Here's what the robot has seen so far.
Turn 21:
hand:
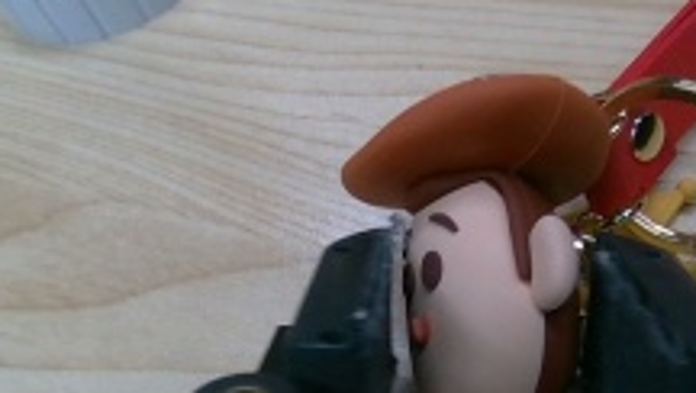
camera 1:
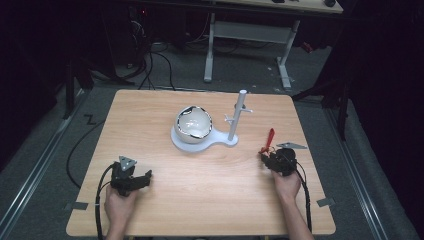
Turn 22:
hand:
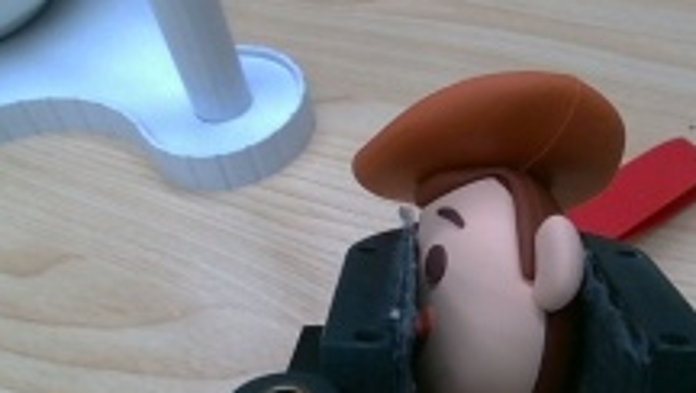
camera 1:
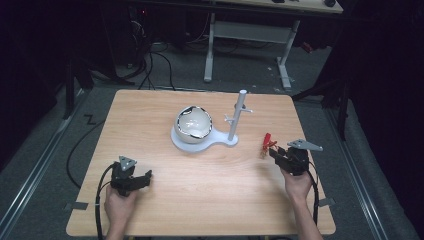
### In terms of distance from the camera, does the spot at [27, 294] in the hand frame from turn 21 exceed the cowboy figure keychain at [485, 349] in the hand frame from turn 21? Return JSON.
{"value": true}

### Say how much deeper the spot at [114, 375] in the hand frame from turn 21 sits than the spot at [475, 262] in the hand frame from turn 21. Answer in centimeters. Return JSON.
{"value_cm": 4}

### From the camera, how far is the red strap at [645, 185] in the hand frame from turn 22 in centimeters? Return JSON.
{"value_cm": 20}

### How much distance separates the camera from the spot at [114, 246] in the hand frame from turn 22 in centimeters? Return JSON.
{"value_cm": 23}

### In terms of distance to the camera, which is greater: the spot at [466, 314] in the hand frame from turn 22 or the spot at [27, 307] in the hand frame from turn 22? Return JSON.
{"value": "spot at [27, 307] in the hand frame from turn 22"}

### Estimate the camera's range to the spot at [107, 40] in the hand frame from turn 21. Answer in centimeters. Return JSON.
{"value_cm": 18}

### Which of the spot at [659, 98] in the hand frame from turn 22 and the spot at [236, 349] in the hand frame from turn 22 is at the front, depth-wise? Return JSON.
{"value": "spot at [236, 349] in the hand frame from turn 22"}

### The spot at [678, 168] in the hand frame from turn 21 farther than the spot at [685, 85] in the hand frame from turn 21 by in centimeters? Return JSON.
{"value_cm": 3}

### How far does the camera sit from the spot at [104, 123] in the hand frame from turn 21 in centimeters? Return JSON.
{"value_cm": 16}

